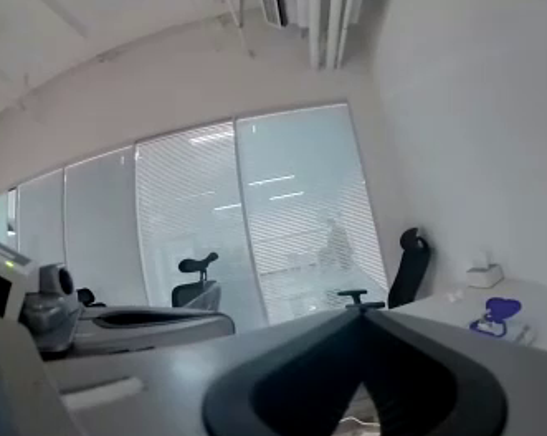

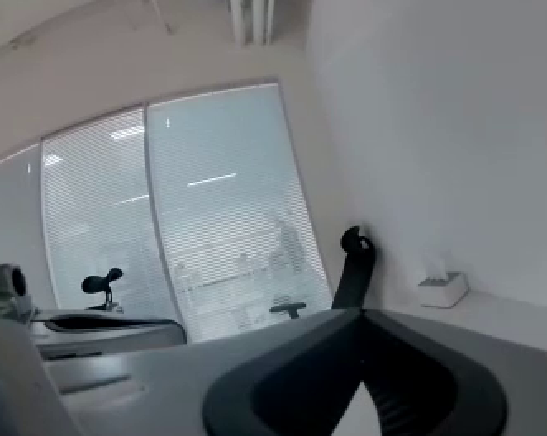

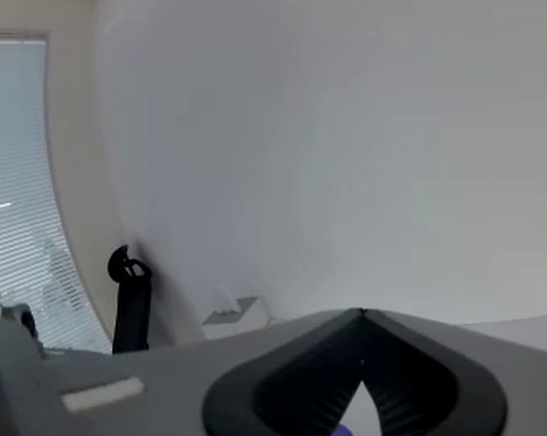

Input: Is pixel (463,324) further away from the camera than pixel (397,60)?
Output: yep
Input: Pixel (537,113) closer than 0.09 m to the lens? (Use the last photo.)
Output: nope
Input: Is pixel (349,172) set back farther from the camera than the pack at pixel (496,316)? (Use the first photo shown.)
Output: yep
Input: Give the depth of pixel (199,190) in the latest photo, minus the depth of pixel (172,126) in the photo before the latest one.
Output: -1.11 m
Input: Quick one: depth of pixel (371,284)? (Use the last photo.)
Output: 0.43 m
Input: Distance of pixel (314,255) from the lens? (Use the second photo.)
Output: 1.75 m
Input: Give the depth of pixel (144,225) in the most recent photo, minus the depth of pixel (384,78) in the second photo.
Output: 0.25 m
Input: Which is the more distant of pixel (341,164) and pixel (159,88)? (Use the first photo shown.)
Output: pixel (159,88)
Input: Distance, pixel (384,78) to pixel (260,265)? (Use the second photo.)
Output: 1.37 m
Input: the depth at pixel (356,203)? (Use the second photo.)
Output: 1.50 m
